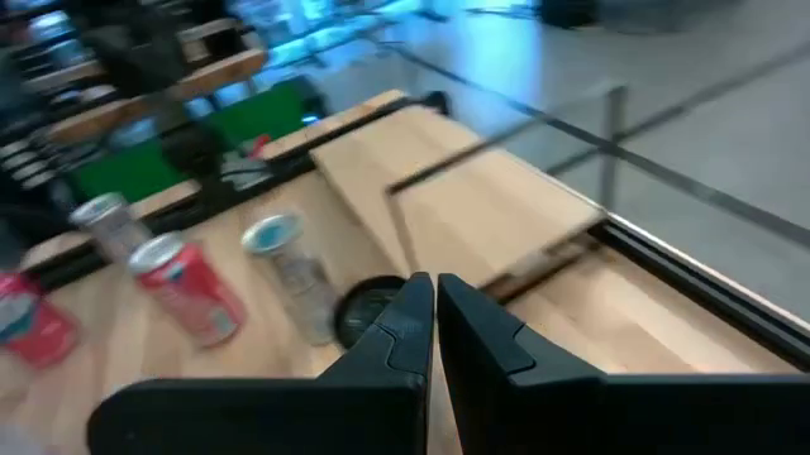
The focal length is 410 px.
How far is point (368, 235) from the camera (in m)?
0.528
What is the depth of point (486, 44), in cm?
341.1
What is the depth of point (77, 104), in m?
0.360
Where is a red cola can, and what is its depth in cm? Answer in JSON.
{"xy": [172, 271], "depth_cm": 38.3}
